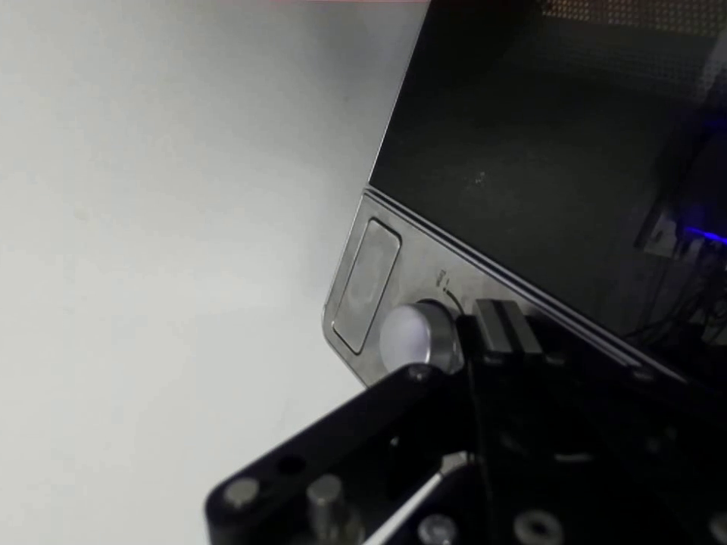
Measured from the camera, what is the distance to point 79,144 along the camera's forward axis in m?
0.19

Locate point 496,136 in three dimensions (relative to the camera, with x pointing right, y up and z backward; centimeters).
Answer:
(4.9, 5.0, -18.6)

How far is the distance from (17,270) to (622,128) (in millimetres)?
214

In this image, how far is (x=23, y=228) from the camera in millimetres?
195

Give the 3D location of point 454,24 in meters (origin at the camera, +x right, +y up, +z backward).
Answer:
(0.037, 0.101, -0.210)

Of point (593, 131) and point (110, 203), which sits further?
point (110, 203)

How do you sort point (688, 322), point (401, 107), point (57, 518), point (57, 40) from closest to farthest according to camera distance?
point (688, 322)
point (57, 40)
point (401, 107)
point (57, 518)

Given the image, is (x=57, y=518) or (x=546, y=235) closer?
(x=546, y=235)

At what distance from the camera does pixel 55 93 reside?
0.594 feet

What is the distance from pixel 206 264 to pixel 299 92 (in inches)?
3.35

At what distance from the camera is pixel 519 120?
17.9 centimetres

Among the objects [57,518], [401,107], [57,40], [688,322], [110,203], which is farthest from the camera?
[57,518]

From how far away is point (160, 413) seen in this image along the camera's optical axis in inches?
10.11

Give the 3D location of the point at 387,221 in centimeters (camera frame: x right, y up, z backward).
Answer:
(1.1, 2.3, -23.0)

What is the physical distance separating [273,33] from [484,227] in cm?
11.2

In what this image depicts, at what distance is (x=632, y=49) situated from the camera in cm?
15.0

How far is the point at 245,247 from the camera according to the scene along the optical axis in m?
0.24

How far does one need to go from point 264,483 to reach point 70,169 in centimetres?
15.6

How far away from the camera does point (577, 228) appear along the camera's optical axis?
156mm

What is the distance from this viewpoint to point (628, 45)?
0.494 ft

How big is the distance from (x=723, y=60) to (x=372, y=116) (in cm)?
14.4

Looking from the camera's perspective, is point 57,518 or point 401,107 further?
point 57,518

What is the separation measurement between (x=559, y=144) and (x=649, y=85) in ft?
0.10
